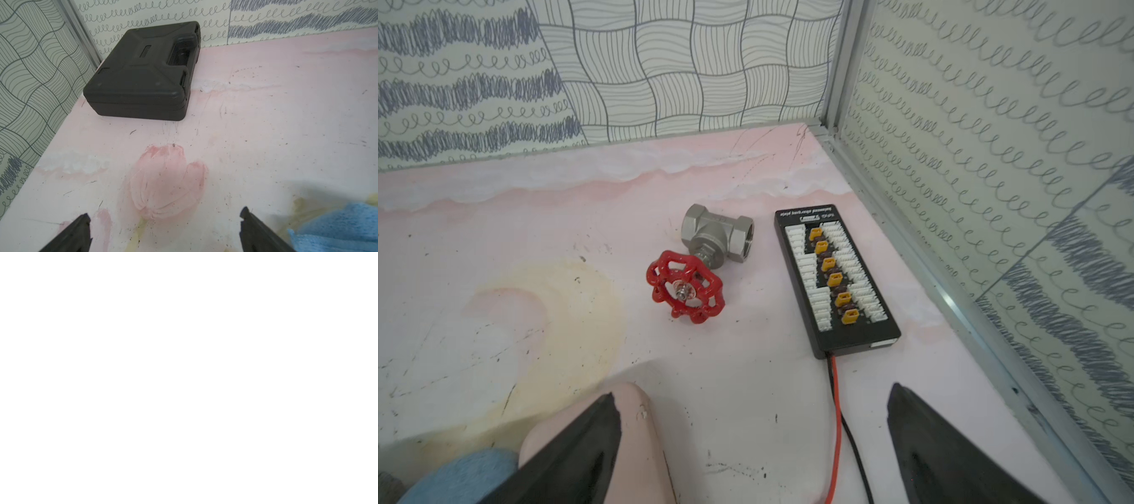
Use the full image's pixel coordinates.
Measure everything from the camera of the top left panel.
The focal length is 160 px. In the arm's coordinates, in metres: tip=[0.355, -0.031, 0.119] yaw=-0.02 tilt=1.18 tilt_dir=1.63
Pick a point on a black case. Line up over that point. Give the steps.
Black case: at (139, 72)
Going straight down, the gripper lands at: (183, 247)
Gap right in the picture ~ -0.052 m
Gap up in the picture ~ 0.230 m
Picture right, in the arm's axes = (cos(yaw), sin(yaw)) = (cos(-0.02), sin(-0.02)) = (1.000, -0.020)
Picture up, in the arm's axes = (-sin(yaw), cos(yaw)) = (0.020, 1.000)
Move = gap right * picture right + gap up * picture up = -0.052 * (1.000, -0.020) + 0.230 * (0.020, 1.000) = (-0.047, 0.231) m
Target = tip + move = (0.355, -0.031) + (-0.047, 0.231) = (0.308, 0.200) m
Length of the move = sqrt((-0.047)**2 + 0.231**2) = 0.236 m
Already lined up (within 0.02 m)? 0.236 >= 0.02, so no
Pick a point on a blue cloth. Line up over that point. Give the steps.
Blue cloth: at (343, 239)
Going straight down, the gripper lands at: (183, 247)
Gap right in the picture ~ 0.132 m
Gap up in the picture ~ -0.003 m
Picture right, in the arm's axes = (cos(yaw), sin(yaw)) = (cos(-0.02), sin(-0.02)) = (1.000, -0.020)
Picture up, in the arm's axes = (-sin(yaw), cos(yaw)) = (0.020, 1.000)
Move = gap right * picture right + gap up * picture up = 0.132 * (1.000, -0.020) + (-0.003) * (0.020, 1.000) = (0.132, -0.006) m
Target = tip + move = (0.355, -0.031) + (0.132, -0.006) = (0.487, -0.037) m
Length of the move = sqrt(0.132**2 + (-0.006)**2) = 0.132 m
Already lined up (within 0.02 m)? 0.132 >= 0.02, so no
